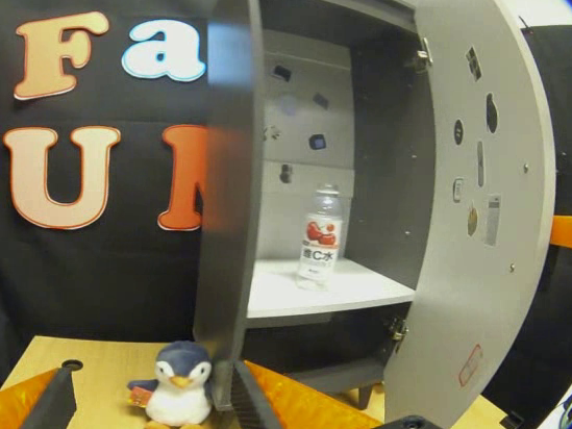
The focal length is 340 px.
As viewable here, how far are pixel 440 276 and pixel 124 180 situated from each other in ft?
2.535

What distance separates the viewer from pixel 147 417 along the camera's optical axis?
54.2cm

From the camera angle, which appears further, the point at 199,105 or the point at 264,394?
the point at 199,105

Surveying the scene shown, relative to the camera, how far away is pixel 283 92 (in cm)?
76.2

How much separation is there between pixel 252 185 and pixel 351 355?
52.6 centimetres

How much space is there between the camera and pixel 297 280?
0.613 m

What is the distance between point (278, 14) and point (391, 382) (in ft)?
2.875

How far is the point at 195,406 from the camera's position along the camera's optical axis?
1.718 feet

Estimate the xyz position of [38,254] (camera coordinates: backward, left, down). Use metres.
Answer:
(-0.733, 0.666, 0.128)

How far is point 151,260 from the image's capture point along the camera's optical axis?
85.3 cm

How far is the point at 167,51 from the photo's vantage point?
0.812 meters

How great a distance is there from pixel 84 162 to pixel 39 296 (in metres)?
0.473

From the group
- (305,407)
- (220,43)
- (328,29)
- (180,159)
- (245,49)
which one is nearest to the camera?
(305,407)

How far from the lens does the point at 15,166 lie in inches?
26.16

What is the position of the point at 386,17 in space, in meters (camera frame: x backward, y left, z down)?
(-0.518, -0.241, -0.409)

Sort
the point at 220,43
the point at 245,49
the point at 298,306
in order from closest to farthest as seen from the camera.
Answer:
the point at 245,49 → the point at 298,306 → the point at 220,43

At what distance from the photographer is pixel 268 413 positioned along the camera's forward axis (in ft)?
0.340

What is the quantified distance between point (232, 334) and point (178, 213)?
19.32 inches

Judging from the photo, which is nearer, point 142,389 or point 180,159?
point 142,389

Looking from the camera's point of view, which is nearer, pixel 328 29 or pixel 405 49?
pixel 405 49

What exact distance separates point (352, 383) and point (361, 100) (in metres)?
0.718

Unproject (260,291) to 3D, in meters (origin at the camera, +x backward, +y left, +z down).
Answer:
(-0.553, 0.037, 0.144)

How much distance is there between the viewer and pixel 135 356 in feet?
2.552
